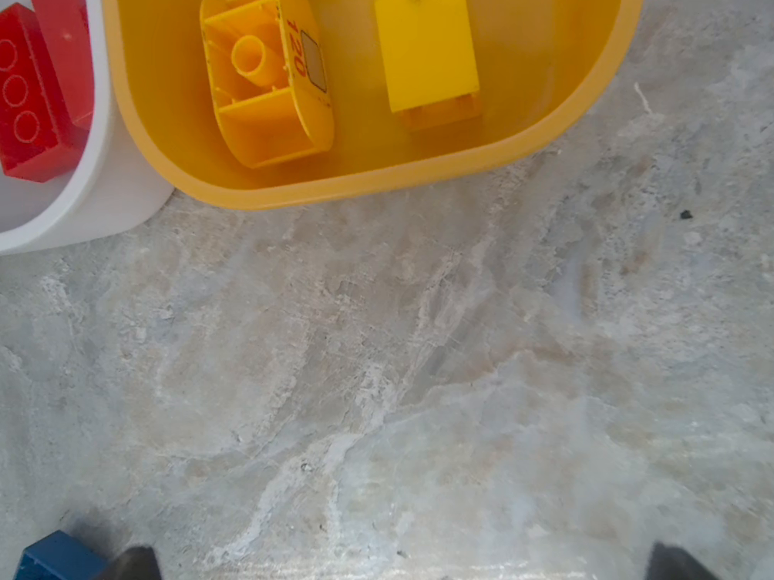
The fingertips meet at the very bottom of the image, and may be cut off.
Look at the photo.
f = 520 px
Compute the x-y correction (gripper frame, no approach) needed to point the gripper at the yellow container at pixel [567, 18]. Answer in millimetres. 63 millimetres to the right / 82 millimetres up
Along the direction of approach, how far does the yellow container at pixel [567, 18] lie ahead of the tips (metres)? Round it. 0.15 metres
